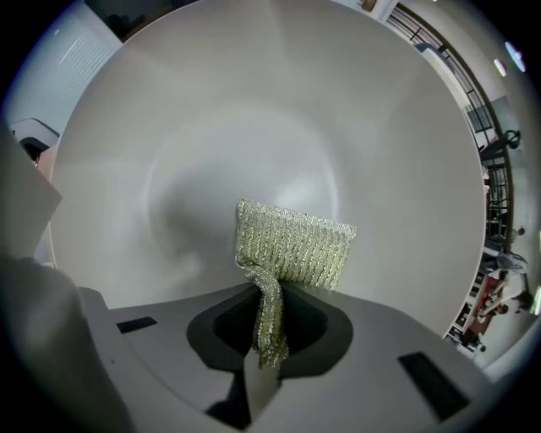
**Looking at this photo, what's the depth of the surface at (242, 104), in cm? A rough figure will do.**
9 centimeters.

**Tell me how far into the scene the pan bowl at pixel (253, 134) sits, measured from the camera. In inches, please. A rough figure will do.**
4 inches.

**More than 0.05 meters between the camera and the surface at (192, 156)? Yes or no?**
Yes.

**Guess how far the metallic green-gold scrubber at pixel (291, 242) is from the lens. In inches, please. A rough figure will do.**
4 inches.

